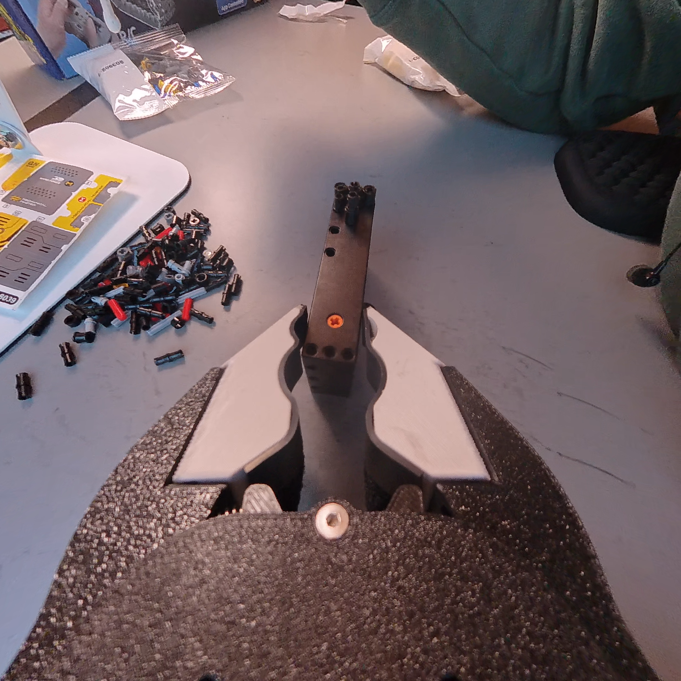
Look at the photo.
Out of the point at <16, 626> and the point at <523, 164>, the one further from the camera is the point at <523, 164>.
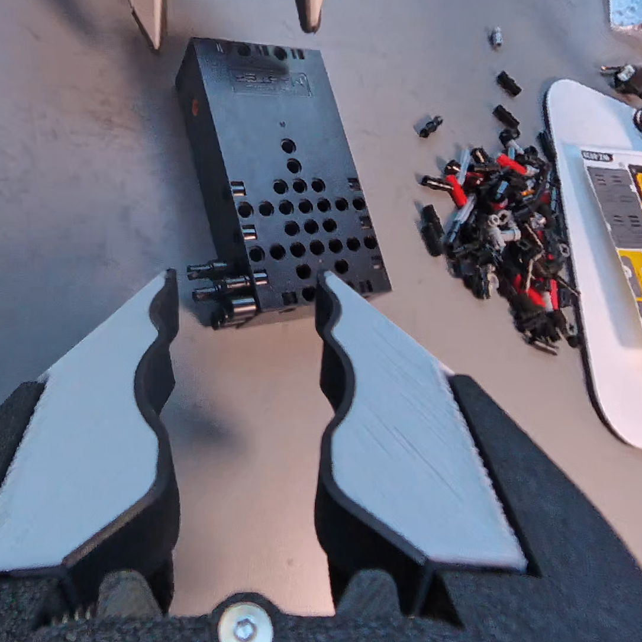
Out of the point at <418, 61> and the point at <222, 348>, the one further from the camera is the point at <418, 61>.
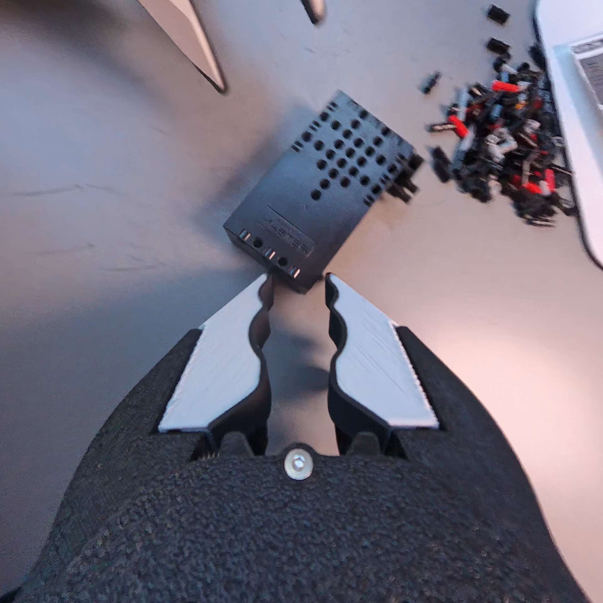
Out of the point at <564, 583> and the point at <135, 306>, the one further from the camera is the point at <135, 306>.
